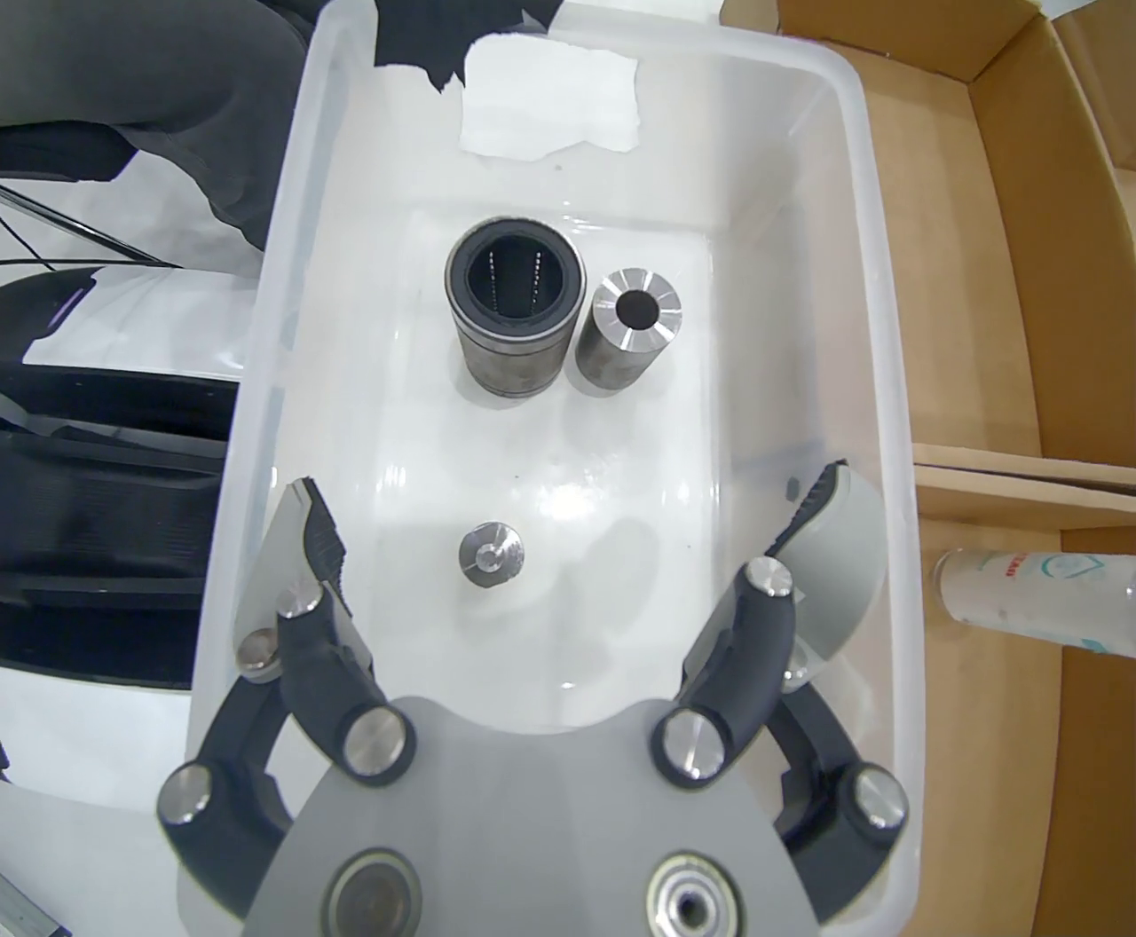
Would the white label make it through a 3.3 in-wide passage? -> yes
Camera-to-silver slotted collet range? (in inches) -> 7 in
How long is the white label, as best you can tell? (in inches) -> 3 in
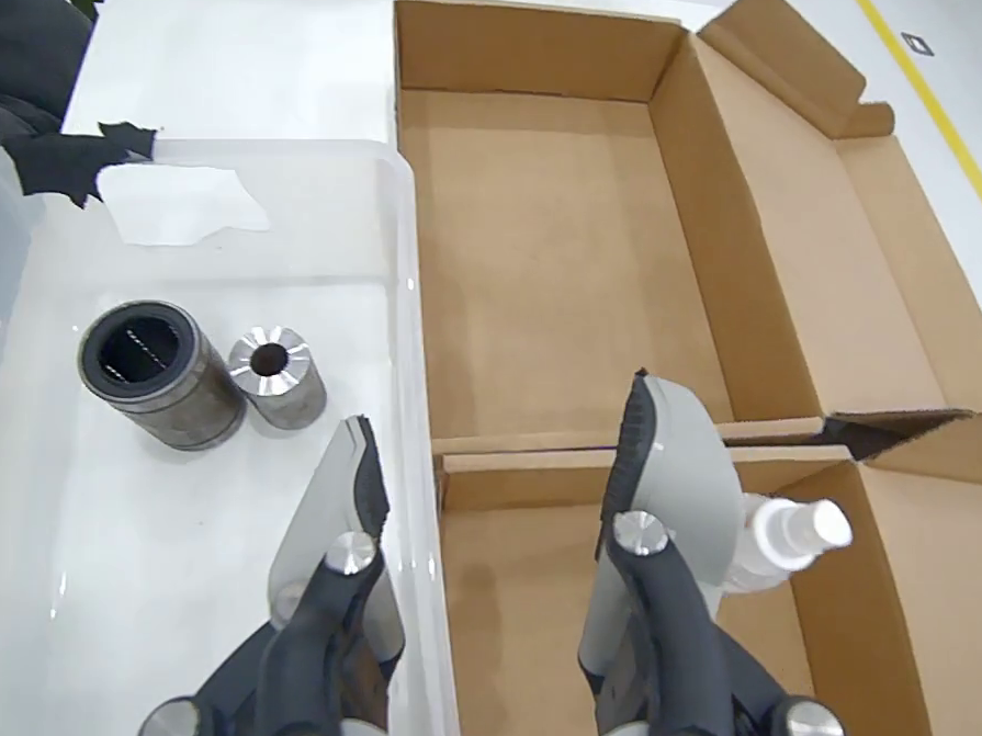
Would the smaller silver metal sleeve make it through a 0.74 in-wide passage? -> no
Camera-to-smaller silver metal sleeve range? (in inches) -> 10 in
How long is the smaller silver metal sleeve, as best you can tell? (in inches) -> 2 in
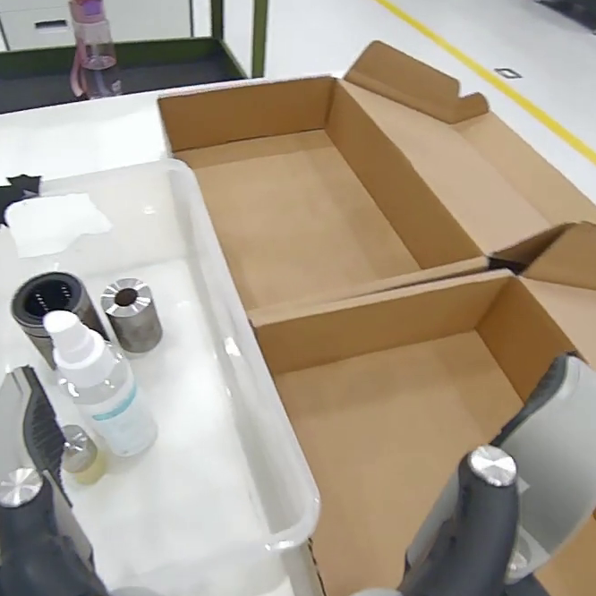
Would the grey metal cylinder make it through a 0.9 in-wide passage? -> no
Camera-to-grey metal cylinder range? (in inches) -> 13 in
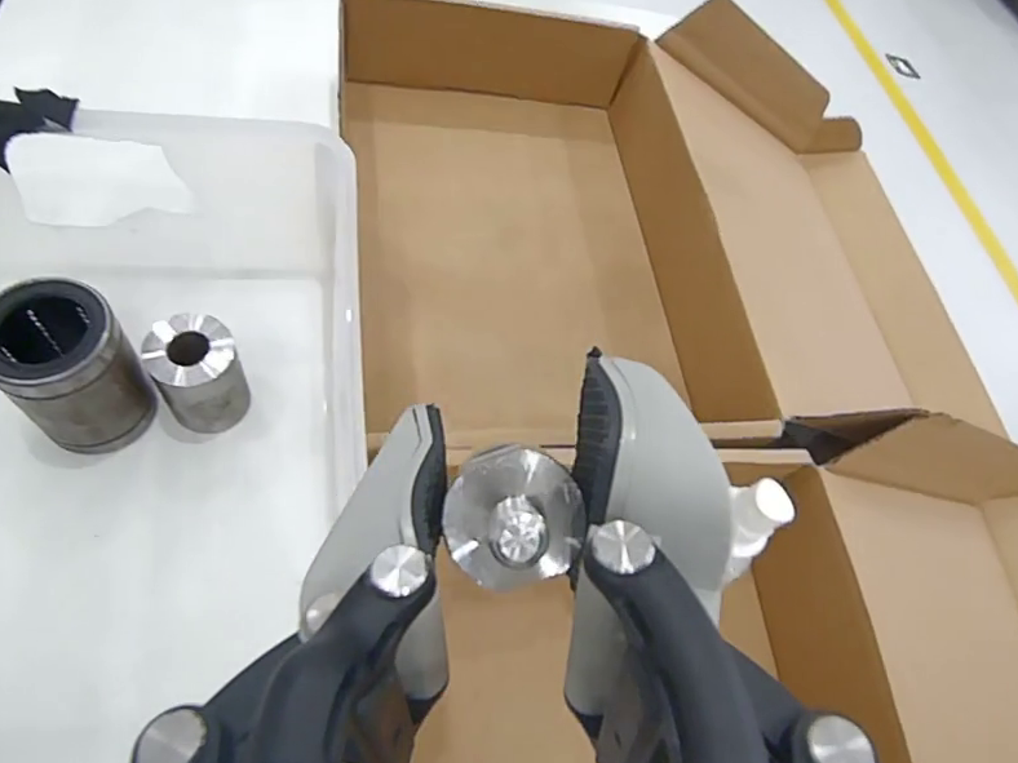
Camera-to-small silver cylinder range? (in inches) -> 11 in
